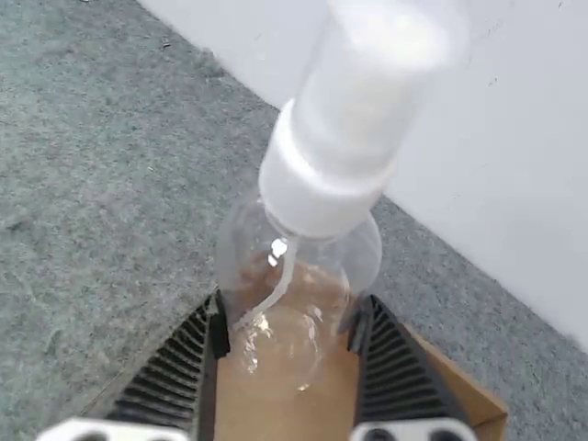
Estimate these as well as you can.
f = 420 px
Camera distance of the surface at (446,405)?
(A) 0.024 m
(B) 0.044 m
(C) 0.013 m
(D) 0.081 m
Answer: D
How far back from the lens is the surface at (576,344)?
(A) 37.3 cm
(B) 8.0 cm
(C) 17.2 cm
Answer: A
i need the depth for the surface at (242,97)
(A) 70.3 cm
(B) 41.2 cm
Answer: B
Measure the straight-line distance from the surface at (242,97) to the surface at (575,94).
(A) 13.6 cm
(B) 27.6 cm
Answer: B
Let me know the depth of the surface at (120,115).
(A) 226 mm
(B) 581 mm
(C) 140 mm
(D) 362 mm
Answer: D
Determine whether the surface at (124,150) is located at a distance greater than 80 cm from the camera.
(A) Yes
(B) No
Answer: B
